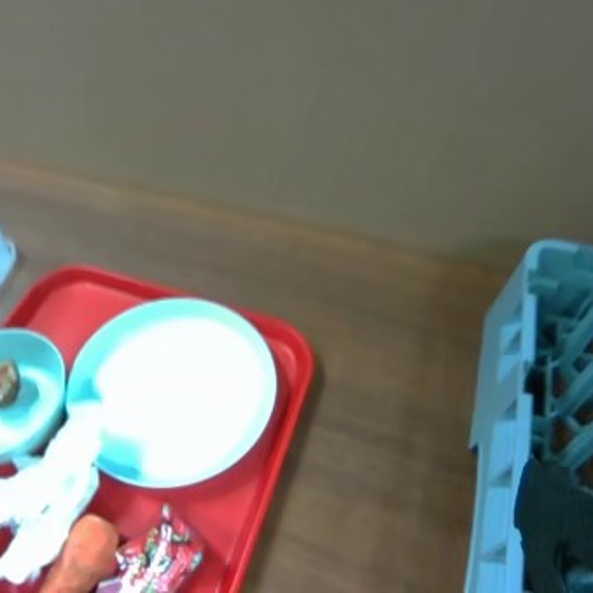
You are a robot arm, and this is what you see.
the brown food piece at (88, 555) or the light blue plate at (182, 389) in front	brown food piece
